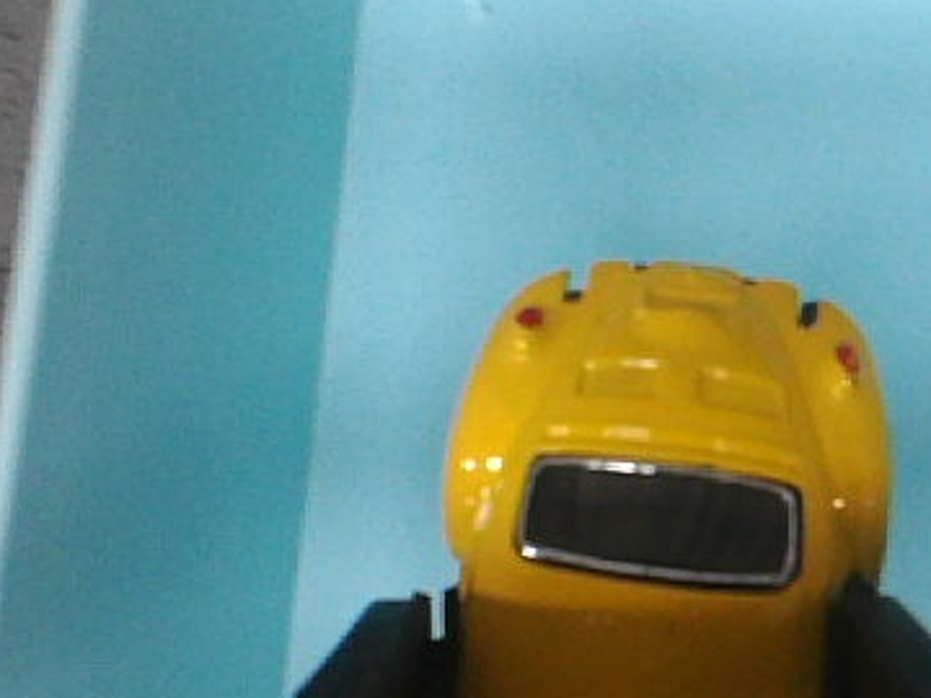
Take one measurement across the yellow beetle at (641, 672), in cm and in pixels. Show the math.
True size ~ 3.3 cm
Edge pixels: (465, 658), (820, 688)
Apparent size = sqrt((820 - 465)**2 + (688 - 658)**2) = 356 px
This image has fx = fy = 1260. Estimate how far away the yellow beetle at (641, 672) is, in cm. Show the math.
Depth = focal length * true size / apparent size = 1260 * 3.3 / 356 = 11.7 cm
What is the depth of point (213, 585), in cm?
24.9
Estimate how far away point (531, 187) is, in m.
0.288
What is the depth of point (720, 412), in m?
0.117
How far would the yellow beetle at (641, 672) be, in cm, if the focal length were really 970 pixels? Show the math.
Depth = focal length * true size / apparent size = 970 * 3.3 / 356 = 9.0 cm
